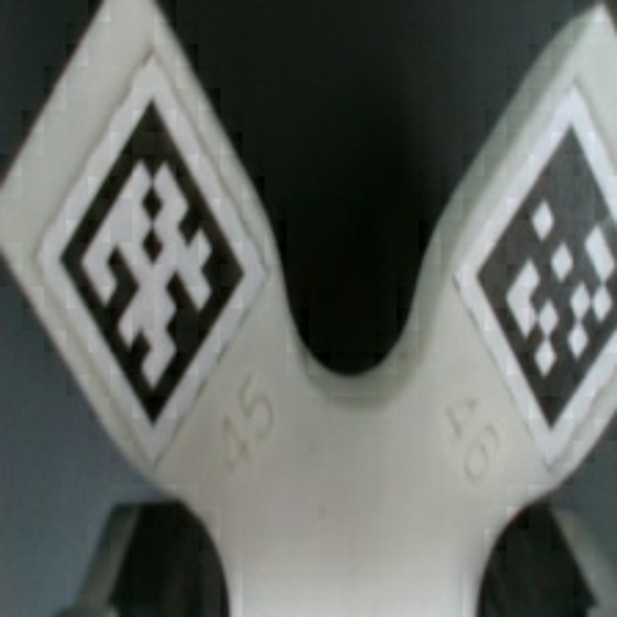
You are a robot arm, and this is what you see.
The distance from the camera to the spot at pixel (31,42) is 4 inches.
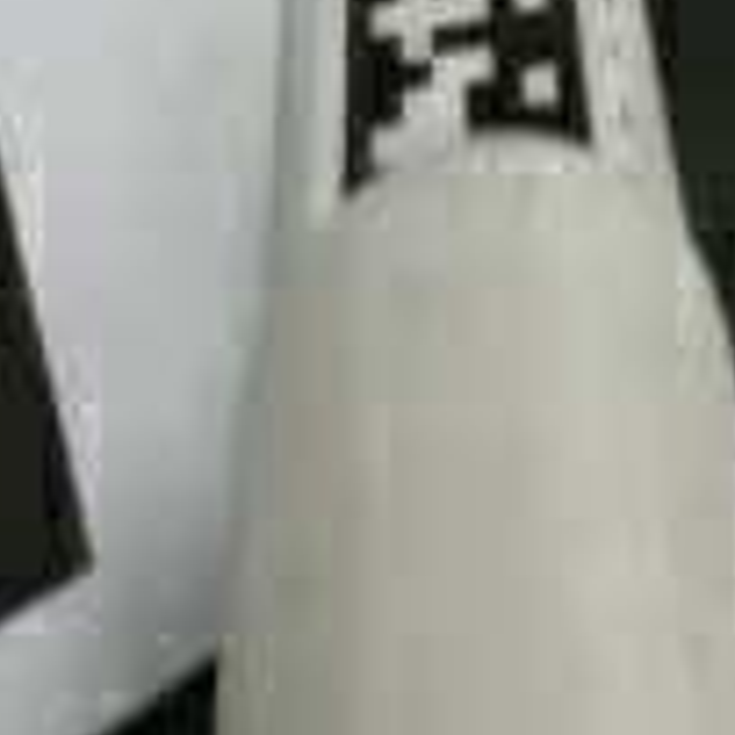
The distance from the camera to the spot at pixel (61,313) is 5 inches.
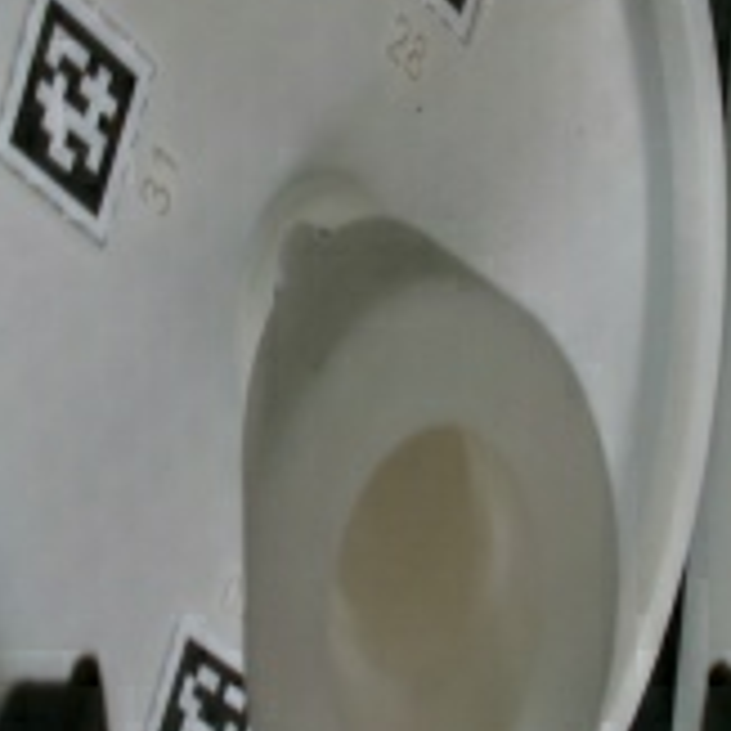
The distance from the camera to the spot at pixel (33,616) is 7 inches.
